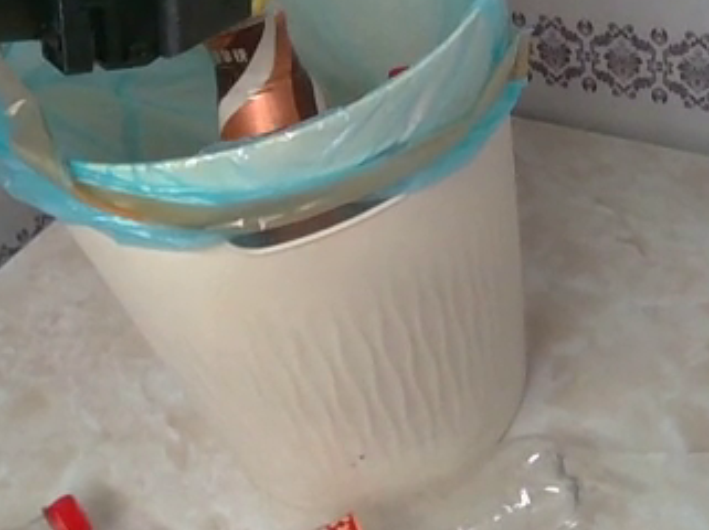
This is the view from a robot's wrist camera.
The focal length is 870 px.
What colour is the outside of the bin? The outside of the bin is a creamy off-white.
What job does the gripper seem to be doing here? It seems to be putting rubbish such as empty bottles into a bin.
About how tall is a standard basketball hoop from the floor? A standard basketball hoop is about 3.05 metres, or 10 feet, above the floor.
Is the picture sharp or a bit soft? The picture is a bit soft, with fine details looking slightly blurred.
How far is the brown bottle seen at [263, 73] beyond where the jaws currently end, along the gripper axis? 293mm
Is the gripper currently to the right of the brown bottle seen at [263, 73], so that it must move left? Yes
